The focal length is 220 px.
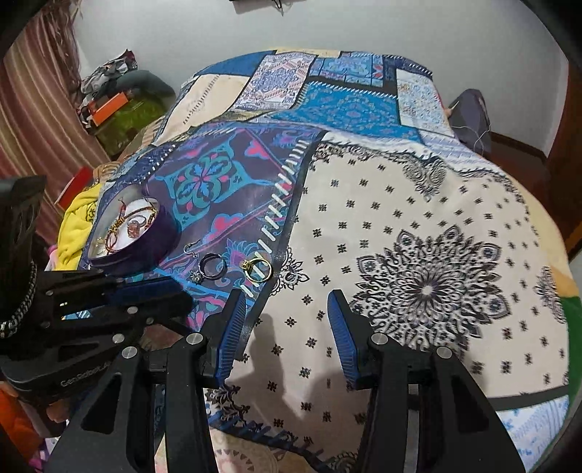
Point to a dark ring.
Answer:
[212,265]

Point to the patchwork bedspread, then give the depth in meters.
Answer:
[418,233], 0.148 meters

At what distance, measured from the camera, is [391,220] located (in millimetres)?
160

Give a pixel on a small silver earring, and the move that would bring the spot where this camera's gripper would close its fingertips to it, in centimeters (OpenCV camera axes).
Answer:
[196, 277], offset (-7.2, -0.7, 4.4)

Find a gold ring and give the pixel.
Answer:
(258,269)

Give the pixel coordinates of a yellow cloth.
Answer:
(78,222)

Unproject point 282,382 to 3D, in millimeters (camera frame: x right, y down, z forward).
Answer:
(0, 85, 117)

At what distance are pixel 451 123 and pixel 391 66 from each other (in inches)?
30.20

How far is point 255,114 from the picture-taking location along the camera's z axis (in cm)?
33.3

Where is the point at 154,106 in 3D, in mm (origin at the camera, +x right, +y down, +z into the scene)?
(-998, -1036, 1296)

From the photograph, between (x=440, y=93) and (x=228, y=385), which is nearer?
(x=228, y=385)

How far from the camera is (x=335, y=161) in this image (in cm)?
18.6

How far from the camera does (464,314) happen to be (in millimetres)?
84

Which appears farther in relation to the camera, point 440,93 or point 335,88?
point 440,93

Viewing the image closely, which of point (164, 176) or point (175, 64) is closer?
point (164, 176)

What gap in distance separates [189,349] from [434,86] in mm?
703

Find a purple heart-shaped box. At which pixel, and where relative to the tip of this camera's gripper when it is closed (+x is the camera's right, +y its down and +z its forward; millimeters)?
(160, 233), offset (-109, -43, 46)

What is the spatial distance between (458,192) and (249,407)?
0.711 ft

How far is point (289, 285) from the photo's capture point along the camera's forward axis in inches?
6.42

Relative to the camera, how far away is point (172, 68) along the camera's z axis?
1.111m

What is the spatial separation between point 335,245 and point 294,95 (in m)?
0.445

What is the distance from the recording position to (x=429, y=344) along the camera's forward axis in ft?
0.286

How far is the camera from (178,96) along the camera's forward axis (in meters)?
0.521
